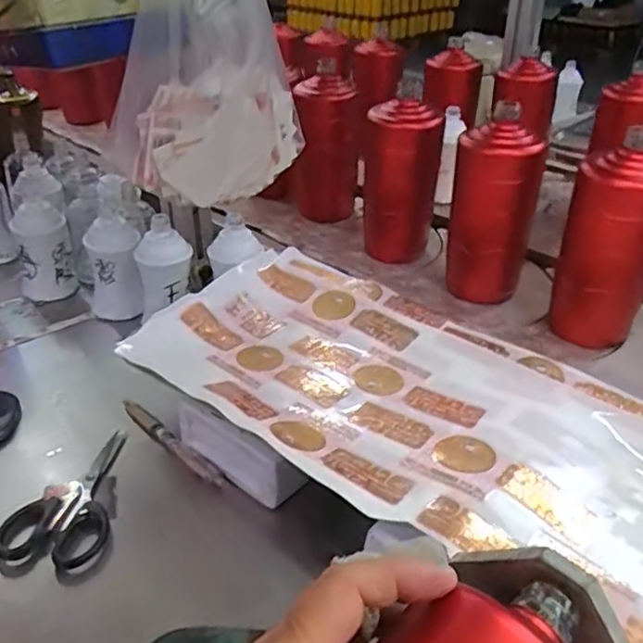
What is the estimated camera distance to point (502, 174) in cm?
57.4

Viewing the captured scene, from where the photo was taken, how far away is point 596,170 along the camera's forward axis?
52.0 centimetres

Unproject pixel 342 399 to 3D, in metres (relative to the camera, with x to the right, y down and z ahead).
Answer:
(0.016, 0.061, 0.477)

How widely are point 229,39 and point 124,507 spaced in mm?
382

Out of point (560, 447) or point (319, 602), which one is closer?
point (319, 602)

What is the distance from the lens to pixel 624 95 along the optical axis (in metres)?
0.733

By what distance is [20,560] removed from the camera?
402 mm

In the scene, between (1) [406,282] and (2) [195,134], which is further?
(1) [406,282]

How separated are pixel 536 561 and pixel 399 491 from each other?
0.415 ft

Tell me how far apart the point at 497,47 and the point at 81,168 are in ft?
2.468

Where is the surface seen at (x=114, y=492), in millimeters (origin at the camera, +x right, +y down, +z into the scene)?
(-156, 129, 463)

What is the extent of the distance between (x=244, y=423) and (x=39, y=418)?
214mm

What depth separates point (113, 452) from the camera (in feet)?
1.616

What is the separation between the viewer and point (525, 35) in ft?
3.194

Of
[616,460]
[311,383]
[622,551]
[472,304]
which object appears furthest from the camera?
[472,304]

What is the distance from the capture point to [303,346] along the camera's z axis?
54.0 cm

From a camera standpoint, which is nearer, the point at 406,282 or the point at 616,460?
the point at 616,460

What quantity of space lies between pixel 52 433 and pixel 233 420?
17.6 cm

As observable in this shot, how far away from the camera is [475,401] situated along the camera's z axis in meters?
0.473

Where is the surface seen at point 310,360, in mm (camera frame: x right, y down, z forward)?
(-9, 33, 520)

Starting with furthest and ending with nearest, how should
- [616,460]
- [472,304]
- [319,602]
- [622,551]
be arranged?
[472,304], [616,460], [622,551], [319,602]

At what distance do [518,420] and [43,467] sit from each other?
0.366 meters

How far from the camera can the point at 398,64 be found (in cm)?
99.3
